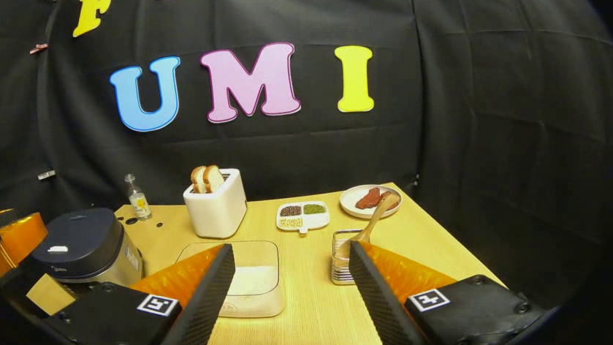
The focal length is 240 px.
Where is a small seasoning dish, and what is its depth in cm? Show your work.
Location: (302, 216)
Edges: (275, 218), (329, 218)
Span in the image = 329 - 275 = 54 px
True span ≈ 16.3 cm
Distance = focal length · true span / span in the image = 240 · 16.3 / 54 = 72.4 cm
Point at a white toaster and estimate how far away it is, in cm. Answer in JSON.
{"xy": [217, 209], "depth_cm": 58.5}
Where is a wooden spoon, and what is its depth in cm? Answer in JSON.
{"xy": [389, 198], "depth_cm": 42.0}
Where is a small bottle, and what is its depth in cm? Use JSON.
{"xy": [136, 194], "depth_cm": 66.5}
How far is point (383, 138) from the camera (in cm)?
100.6
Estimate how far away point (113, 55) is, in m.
0.693
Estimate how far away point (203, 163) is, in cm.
87.4
